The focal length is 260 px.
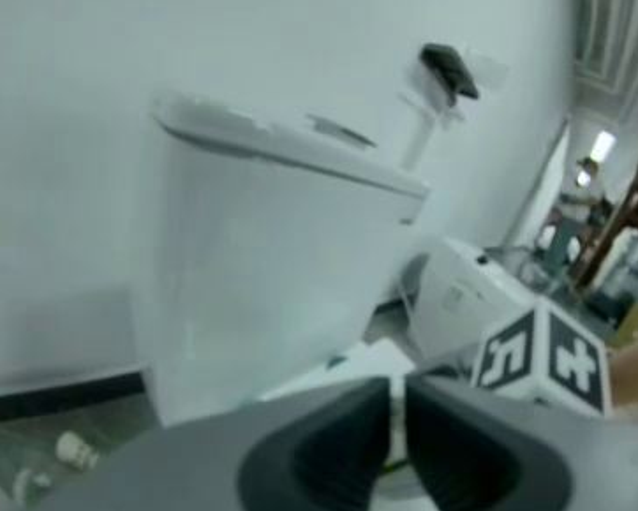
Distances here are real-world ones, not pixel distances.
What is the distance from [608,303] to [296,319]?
336.3 centimetres

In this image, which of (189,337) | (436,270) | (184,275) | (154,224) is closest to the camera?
(154,224)

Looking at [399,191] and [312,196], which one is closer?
[312,196]

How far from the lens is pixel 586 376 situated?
8.7cm

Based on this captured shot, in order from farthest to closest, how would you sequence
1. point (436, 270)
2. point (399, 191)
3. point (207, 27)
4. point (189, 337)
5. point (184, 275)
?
point (436, 270), point (207, 27), point (399, 191), point (189, 337), point (184, 275)

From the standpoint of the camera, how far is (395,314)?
1.386 m

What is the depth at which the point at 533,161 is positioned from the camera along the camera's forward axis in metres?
1.981

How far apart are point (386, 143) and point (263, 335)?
26.31 inches

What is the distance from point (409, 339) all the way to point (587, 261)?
336.5 cm

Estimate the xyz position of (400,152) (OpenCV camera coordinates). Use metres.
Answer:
(0.255, -0.341, 0.801)

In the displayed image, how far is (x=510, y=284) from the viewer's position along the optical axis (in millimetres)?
947

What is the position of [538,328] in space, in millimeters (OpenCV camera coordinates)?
(114, 41, 107)

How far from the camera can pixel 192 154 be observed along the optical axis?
15.6cm

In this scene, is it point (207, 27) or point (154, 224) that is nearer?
point (154, 224)

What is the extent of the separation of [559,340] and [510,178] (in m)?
2.240

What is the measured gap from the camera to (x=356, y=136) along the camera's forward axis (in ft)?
0.988

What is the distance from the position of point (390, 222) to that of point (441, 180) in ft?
2.884

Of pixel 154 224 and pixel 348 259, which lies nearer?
pixel 154 224

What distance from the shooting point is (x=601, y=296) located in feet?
5.934

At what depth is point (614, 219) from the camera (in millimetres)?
2103

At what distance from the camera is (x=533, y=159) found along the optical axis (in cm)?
194.1

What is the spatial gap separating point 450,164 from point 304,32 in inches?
33.80

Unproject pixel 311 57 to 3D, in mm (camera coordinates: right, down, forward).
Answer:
(-37, -405, 482)
